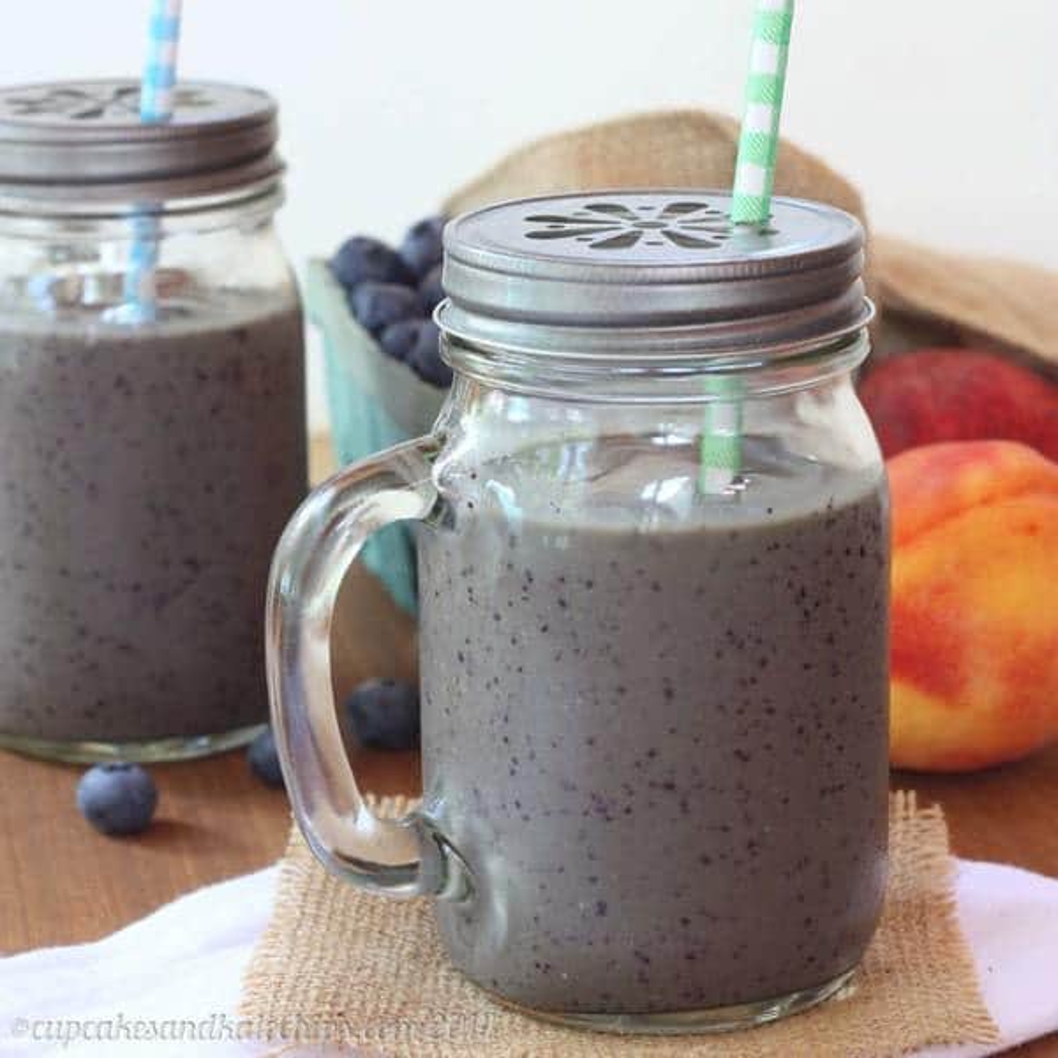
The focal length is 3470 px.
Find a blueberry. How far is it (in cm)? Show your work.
Location: (369, 263)
Opposite edges: (334, 258), (415, 277)
Apparent size = sqrt((415 - 334)^2 + (277 - 258)^2) = 83 px
Real size: about 1.9 cm
Depth = focal length * real size / apparent size = 3470 * 1.9 / 83 = 79.4 cm
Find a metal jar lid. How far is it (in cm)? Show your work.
Location: (649, 275)
Opposite edges: (445, 275), (857, 275)
Apparent size = 857 - 445 = 412 px
Real size: about 6.6 cm
Depth = focal length * real size / apparent size = 3470 * 6.6 / 412 = 55.6 cm
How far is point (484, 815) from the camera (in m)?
0.58
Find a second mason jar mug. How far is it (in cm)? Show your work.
Location: (628, 614)
Opposite edges: (607, 1023), (649, 191)
Apparent size = sqrt((649 - 607)^2 + (1023 - 191)^2) = 833 px
Real size: about 13.7 cm
Depth = focal length * real size / apparent size = 3470 * 13.7 / 833 = 57.1 cm
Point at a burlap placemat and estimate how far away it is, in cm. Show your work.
Location: (447, 1016)
Opposite edges: (245, 979), (970, 968)
Apparent size = sqrt((970 - 245)^2 + (979 - 968)^2) = 725 px
Real size: about 12.4 cm
Depth = focal length * real size / apparent size = 3470 * 12.4 / 725 = 59.3 cm
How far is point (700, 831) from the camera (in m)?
0.57
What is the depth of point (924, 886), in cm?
62.6
